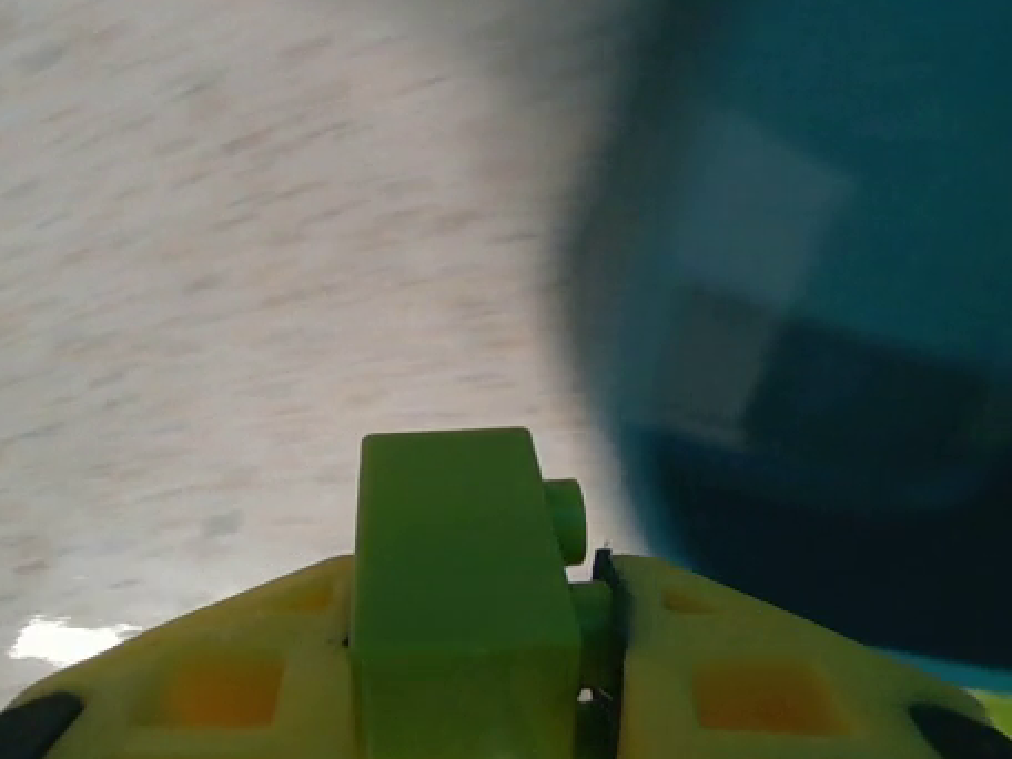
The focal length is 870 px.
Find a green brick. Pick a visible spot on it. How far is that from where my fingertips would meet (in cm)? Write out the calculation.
Where the fingertips would meet: at (490, 606), depth: about 9.3 cm
Green brick: at (451, 522), depth: about 8.2 cm
Forward = object depth - fingertip depth = 8.2 - 9.3 = -1.1 cm
Right of the fingertips: about -0.4 cm
Down from the fingertips: about -1.2 cm
Distance = sqrt(forward^2 + right^2 + down^2) = sqrt((-1.1)^2 + (-0.4)^2 + (-1.2)^2) = 1.7 cm
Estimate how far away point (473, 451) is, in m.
0.092
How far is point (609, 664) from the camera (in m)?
0.076
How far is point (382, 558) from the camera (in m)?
0.078
